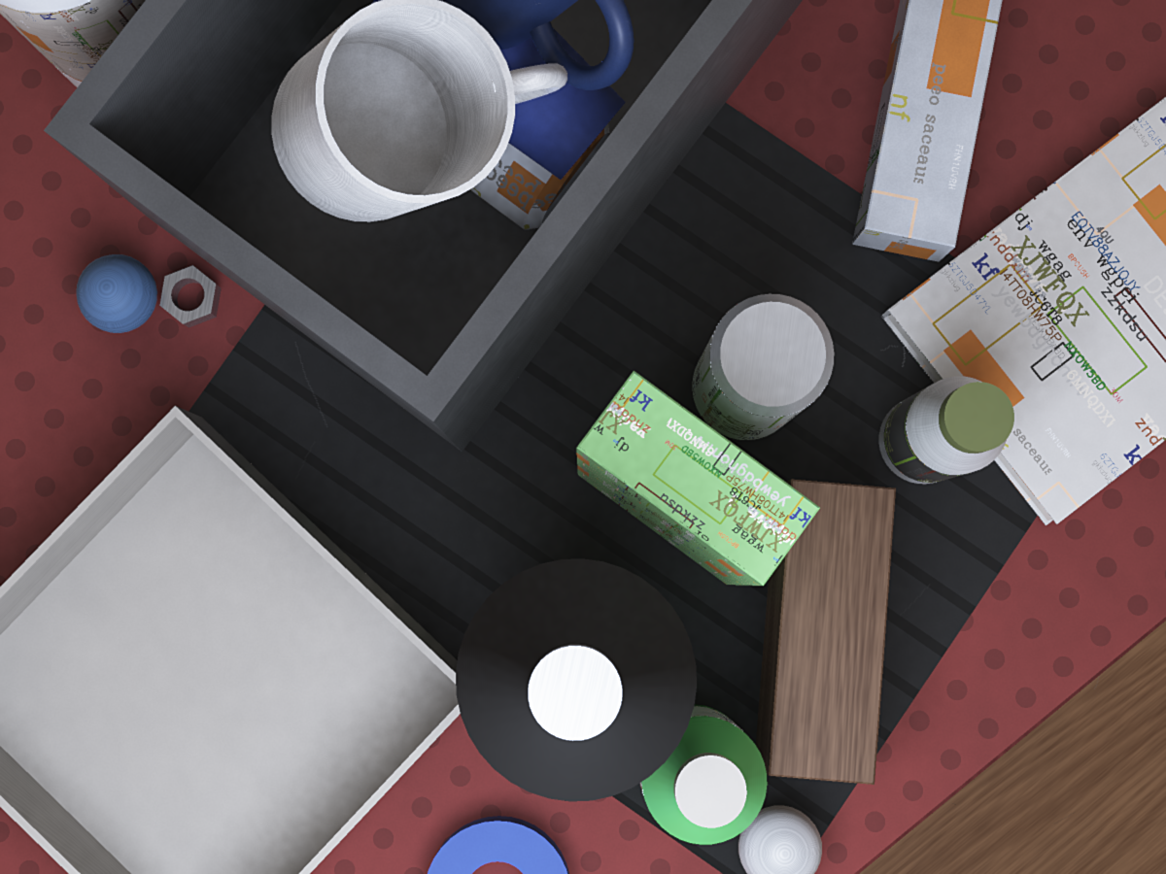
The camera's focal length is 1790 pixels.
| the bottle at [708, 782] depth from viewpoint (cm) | 75.1 |
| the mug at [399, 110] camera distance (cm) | 77.9 |
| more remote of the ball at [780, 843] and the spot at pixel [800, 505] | ball at [780, 843] |
